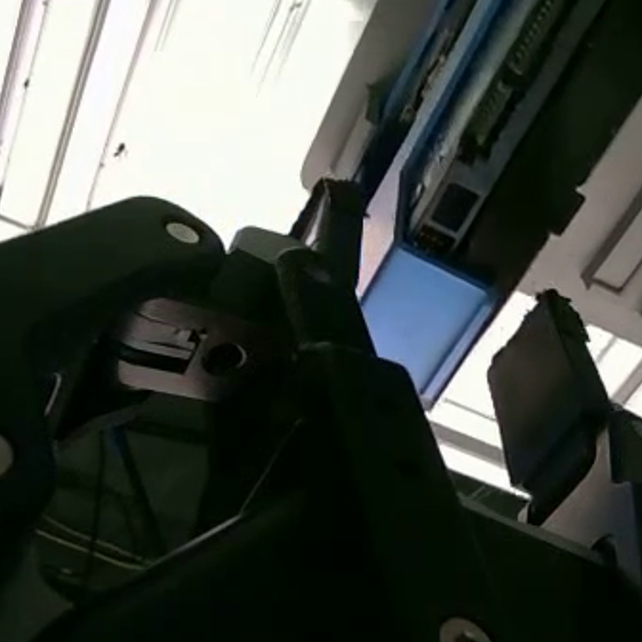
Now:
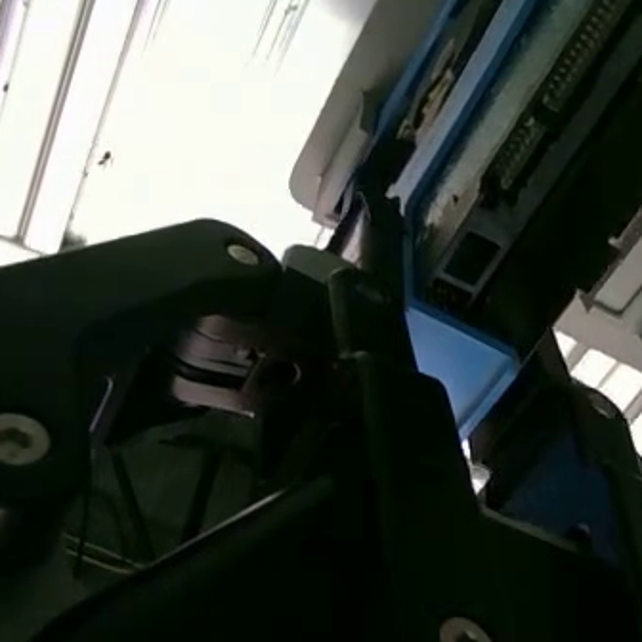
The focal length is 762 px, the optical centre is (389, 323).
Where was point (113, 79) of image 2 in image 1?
[129, 74]
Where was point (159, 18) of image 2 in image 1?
[172, 14]
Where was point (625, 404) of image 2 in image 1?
[625, 378]
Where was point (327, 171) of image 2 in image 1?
[336, 162]
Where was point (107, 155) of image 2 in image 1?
[122, 147]
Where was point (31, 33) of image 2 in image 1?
[51, 31]
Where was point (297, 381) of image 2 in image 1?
moved
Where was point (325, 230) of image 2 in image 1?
hidden
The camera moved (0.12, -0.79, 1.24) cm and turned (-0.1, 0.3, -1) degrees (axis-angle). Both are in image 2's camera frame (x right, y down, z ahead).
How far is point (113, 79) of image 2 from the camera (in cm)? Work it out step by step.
Match in image 1: (129, 74)
Lens distortion: small
With the camera's turn undone = (129, 74) rotated by (0.1, -0.3, 1) degrees = (129, 68)
Shift in x = 129 - 113 = 16 px
Pixels from centre = 129 - 389 = -260 px
Depth = (focal length * move right - pixels from centre * move ahead) / shift = (762 * 0.12 - (-260) * 1.24) / 16 = (91.44 - (-322.4)) / 16 = 413.84 / 16 = 25.9 cm
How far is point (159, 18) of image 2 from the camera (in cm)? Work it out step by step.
Match in image 1: (172, 14)
Lens distortion: small
With the camera's turn undone = (172, 14) rotated by (0.1, -0.3, 1) degrees = (173, 8)
Shift in x = 173 - 159 = 14 px
Pixels from centre = 173 - 389 = -216 px
Depth = (focal length * move right - pixels from centre * move ahead) / shift = (762 * 0.12 - (-216) * 1.24) / 14 = (91.44 - (-267.84)) / 14 = 359.28 / 14 = 25.7 cm
